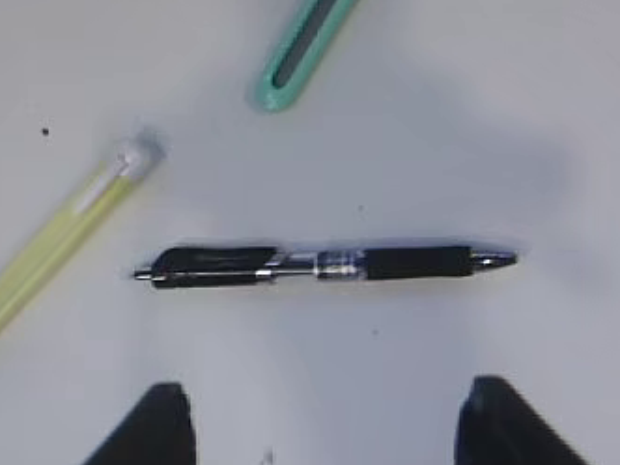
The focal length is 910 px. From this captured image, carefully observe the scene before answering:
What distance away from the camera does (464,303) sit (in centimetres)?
33.1

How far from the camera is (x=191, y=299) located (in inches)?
14.15

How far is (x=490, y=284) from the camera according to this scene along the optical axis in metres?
0.33

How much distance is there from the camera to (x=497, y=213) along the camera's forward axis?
0.33 meters

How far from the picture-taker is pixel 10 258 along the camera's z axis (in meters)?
0.38

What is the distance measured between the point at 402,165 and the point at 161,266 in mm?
100

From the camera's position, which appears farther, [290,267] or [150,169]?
[150,169]

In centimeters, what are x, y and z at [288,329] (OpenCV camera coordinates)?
(-0.8, 3.7, 34.9)

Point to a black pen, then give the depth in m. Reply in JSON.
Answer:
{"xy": [324, 264], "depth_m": 0.336}

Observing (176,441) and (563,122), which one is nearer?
(176,441)

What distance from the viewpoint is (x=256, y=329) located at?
1.155ft

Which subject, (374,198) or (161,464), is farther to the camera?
(374,198)

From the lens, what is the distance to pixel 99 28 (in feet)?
1.22

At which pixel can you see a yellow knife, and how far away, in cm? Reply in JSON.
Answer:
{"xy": [36, 264], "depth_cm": 36.7}

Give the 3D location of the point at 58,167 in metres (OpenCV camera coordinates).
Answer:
(-0.102, -0.027, 0.376)

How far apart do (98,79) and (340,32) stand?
10.2 cm

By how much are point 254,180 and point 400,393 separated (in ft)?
0.32

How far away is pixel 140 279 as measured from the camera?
35.8 centimetres

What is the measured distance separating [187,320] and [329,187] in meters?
0.08
